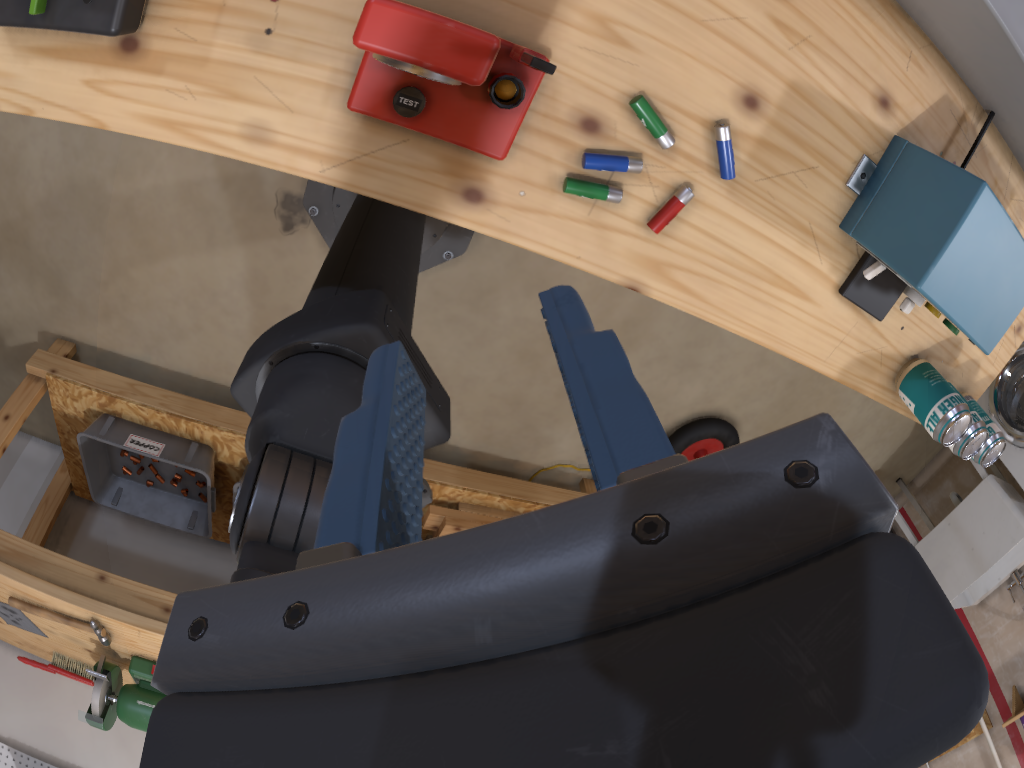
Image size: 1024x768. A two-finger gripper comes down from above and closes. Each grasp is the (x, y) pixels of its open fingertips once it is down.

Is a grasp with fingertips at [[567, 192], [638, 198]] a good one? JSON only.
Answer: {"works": false, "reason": "misses"}

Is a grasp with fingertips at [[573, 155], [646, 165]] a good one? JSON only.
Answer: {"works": true}

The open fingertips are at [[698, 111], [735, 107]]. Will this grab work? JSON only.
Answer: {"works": false, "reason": "misses"}

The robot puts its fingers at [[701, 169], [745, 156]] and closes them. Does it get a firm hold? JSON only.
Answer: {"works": true}

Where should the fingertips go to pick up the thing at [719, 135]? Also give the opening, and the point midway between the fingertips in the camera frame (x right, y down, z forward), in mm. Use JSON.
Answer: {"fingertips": [[704, 152], [739, 146]], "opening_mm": 35, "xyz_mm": [180, -202, 401]}

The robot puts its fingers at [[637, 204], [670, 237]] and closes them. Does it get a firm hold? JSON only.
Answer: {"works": true}

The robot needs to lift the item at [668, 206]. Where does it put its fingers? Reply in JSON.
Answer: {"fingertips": [[656, 194], [681, 218]]}

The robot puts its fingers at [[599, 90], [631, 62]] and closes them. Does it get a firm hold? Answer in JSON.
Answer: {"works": false, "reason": "misses"}

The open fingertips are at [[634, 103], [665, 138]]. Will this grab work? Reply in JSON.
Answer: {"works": false, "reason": "too_narrow"}

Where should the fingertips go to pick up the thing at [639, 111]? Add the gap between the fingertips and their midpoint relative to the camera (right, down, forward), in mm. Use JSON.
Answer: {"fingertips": [[633, 134], [666, 109]], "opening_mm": 36, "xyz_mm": [112, -213, 383]}

